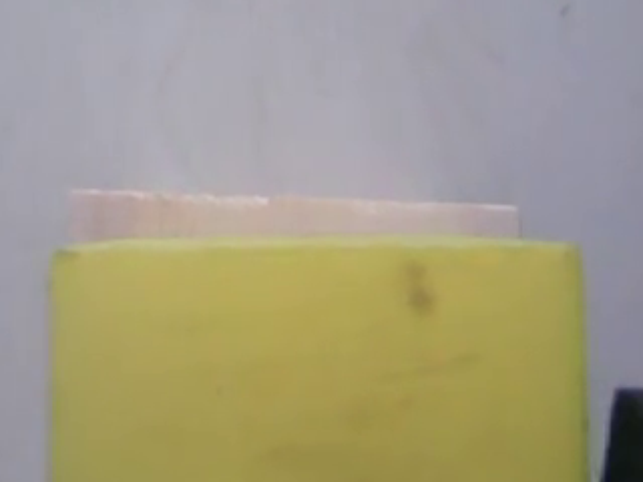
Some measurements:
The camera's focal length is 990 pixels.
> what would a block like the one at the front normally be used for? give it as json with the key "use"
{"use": "stacking and building"}
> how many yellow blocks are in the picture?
just one
> What's the length of the vector from pixel x=99, y=360 to the yellow cube at x=314, y=480, in inches?
1.0
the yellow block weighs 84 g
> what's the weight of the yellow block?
84 g
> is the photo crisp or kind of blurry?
kind of blurry
> Distance to the large cube at x=294, y=213 exceeds distance to the yellow cube at x=314, y=480 by how much, in inches?
2.6
